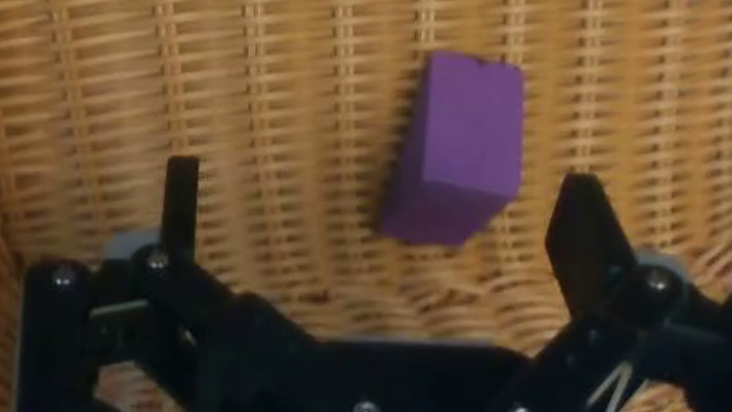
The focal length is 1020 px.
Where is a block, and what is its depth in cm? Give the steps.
Location: (462, 158)
Edge pixels: (438, 242), (491, 63)
Size in the image = √((491 − 438)² + (242 − 63)²) = 187 px
True size ≈ 5.7 cm
Distance = focal length × true size / size in the image = 1020 × 5.7 / 187 = 31.1 cm
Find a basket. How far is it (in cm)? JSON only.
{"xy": [4, 74], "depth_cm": 30.8}
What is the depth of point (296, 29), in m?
0.31
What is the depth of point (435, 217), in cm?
32.1
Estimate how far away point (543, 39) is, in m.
0.32
